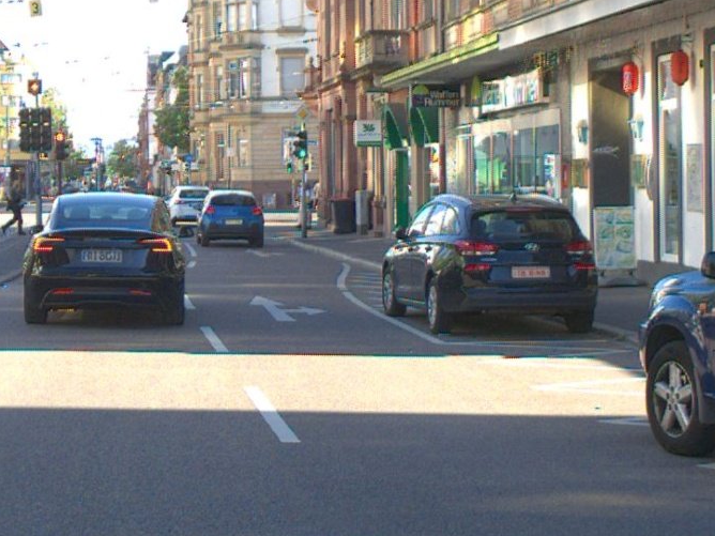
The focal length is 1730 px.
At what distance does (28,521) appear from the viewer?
803 centimetres

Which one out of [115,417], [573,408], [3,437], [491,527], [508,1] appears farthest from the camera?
[508,1]

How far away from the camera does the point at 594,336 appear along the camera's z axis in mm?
18884

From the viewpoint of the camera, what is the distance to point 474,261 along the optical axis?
18.4 meters

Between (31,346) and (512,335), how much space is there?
5.32 meters

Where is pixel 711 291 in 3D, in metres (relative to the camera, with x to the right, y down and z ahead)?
(2.09, 0.13, 10.48)

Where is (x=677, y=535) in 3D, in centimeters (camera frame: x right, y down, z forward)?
(148, 118, 825)

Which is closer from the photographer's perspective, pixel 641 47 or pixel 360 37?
pixel 641 47

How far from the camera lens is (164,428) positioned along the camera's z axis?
37.2 ft

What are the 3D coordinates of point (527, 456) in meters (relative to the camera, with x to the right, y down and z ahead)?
(1.01, 1.08, 10.61)

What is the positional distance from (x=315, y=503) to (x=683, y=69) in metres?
15.9

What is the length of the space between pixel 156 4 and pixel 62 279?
53656 mm

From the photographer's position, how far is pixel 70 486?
9.01 m

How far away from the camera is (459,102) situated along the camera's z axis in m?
38.0

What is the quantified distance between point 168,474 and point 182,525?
1.42m

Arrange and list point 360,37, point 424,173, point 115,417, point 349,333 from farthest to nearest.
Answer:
point 360,37 → point 424,173 → point 349,333 → point 115,417

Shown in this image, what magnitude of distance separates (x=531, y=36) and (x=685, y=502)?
1860 cm

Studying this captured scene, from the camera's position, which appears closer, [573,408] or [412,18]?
[573,408]

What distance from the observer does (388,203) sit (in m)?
49.4

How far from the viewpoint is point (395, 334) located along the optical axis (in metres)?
19.1

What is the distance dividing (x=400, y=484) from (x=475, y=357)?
7.19m

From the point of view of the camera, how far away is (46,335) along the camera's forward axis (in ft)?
59.6

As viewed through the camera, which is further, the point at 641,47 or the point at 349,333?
the point at 641,47
